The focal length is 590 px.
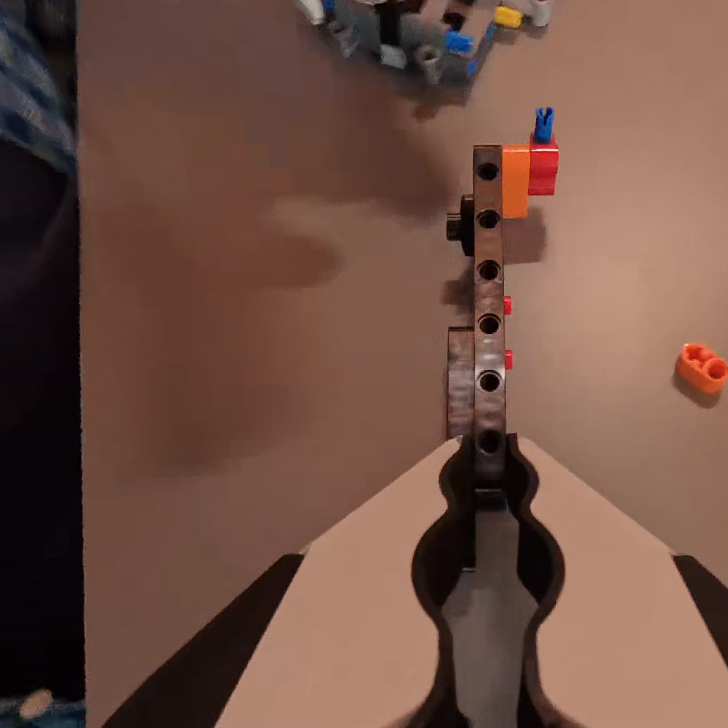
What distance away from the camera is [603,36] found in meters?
0.223

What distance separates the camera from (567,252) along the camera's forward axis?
0.190 meters

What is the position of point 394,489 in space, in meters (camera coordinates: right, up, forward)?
(0.006, -0.024, 0.109)

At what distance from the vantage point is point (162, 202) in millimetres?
240

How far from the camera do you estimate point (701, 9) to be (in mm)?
217

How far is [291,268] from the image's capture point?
21.5cm

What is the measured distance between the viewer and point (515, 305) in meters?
0.187

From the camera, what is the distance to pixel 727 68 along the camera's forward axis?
20.4 centimetres

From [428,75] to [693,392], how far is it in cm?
13.6

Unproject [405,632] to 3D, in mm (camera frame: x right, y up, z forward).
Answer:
(5, -36, 75)

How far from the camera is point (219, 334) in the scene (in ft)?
0.690

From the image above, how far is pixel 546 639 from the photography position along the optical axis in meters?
0.070

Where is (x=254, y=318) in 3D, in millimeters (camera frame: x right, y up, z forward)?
(-32, 11, 210)
